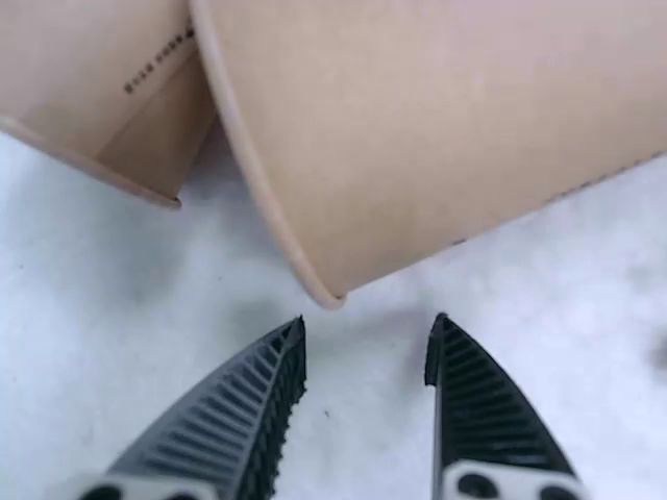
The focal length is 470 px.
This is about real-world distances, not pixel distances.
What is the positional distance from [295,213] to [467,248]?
0.068m

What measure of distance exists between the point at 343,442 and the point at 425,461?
23 millimetres

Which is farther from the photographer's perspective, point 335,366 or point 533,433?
point 335,366

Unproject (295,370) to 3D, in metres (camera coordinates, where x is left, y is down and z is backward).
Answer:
(0.009, 0.028, -0.112)

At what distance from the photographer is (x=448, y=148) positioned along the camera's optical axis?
73mm

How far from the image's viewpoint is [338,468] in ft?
0.437

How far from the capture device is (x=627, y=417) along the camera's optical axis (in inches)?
4.48

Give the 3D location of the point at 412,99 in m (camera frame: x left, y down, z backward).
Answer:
(-0.011, -0.022, -0.070)

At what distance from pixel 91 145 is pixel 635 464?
0.463 feet

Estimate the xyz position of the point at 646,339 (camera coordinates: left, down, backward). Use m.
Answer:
(-0.075, 0.021, -0.113)

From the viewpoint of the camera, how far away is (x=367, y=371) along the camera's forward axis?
0.434 feet

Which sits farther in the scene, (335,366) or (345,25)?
(335,366)

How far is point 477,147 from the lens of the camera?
0.073m

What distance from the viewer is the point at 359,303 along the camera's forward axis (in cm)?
13.4

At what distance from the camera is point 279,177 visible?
7.0 centimetres

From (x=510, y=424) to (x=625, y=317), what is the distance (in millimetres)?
54

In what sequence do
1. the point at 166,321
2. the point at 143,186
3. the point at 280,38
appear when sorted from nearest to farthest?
the point at 280,38 < the point at 143,186 < the point at 166,321

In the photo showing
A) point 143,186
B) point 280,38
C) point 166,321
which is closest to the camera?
point 280,38

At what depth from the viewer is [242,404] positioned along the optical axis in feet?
0.297

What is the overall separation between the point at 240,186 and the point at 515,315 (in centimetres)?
8.7

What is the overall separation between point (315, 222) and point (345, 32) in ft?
0.093

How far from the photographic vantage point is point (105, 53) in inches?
3.49
